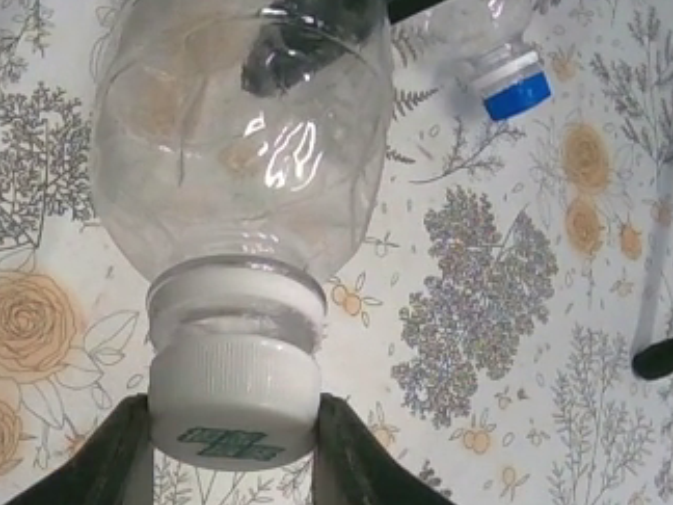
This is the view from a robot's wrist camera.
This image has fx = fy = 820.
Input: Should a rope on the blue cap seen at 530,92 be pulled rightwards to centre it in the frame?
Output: No
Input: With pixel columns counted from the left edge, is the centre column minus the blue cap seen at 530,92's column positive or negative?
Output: Negative
